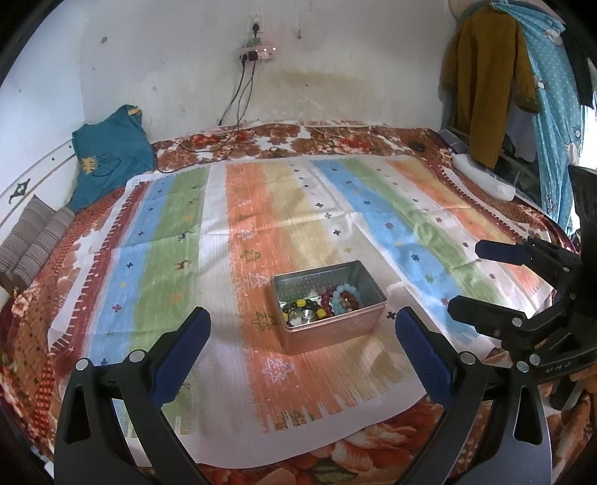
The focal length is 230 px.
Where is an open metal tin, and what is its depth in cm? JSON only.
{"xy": [328, 332], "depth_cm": 27.5}
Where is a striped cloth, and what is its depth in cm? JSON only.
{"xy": [224, 231], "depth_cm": 48.5}
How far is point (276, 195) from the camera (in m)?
0.616
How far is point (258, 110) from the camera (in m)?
0.972
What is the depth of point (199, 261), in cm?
41.0
